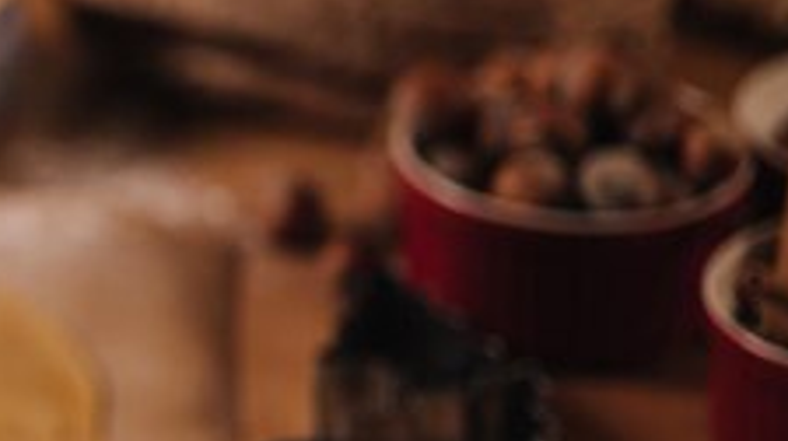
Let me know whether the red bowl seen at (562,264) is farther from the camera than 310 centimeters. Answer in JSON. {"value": false}
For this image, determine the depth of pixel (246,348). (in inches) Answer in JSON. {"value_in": 58.9}
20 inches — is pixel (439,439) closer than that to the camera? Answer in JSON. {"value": false}
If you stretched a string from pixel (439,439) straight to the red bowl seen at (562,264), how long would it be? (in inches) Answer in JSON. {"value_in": 2.9}
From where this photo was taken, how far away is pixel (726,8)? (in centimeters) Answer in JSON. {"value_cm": 163.6}
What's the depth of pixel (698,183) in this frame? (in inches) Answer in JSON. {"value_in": 57.2}
